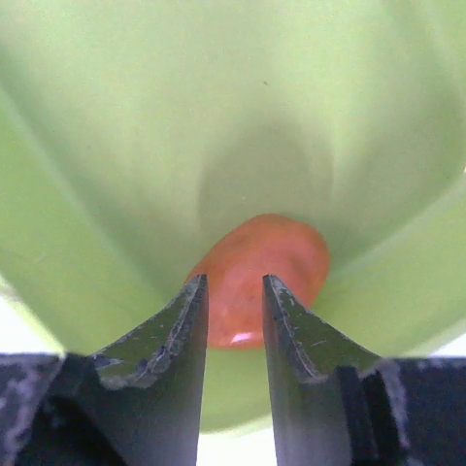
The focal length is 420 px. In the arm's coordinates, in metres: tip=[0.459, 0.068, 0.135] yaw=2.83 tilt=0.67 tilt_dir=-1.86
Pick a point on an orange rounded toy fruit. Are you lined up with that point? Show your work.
Orange rounded toy fruit: pixel (274, 245)
Where the gripper would land if lowered vertically: (238, 222)
Error right in the picture ≈ 0.021 m
Error up in the picture ≈ -0.009 m
Picture right, in the arm's axes = (cos(yaw), sin(yaw)) = (cos(2.83), sin(2.83)) = (-0.952, 0.307)
Picture up, in the arm's axes = (-sin(yaw), cos(yaw)) = (-0.307, -0.952)
Move = error right × picture right + error up × picture up = 0.021 × (-0.952, 0.307) + (-0.009) × (-0.307, -0.952) = (-0.017, 0.015) m
Goal = tip + move = (0.459, 0.068) + (-0.017, 0.015) = (0.442, 0.083) m
Distance to move = √((-0.017)² + 0.015²) = 0.023 m
Lined up (within 0.02 m)? 0.023 ≥ 0.02, so no
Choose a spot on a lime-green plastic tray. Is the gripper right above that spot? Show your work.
Lime-green plastic tray: pixel (103, 126)
Where the gripper would land if lowered vertically: (238, 222)
Error right in the picture ≈ -0.082 m
Error up in the picture ≈ 0.058 m
Picture right, in the arm's axes = (cos(yaw), sin(yaw)) = (cos(2.83), sin(2.83)) = (-0.952, 0.307)
Picture up, in the arm's axes = (-sin(yaw), cos(yaw)) = (-0.307, -0.952)
Move = error right × picture right + error up × picture up = -0.082 × (-0.952, 0.307) + 0.058 × (-0.307, -0.952) = (0.060, -0.080) m
Goal = tip + move = (0.459, 0.068) + (0.060, -0.080) = (0.519, -0.012) m
Distance to move = √(0.060² + (-0.080)²) = 0.100 m
Lined up (within 0.02 m)? 0.100 ≥ 0.02, so no
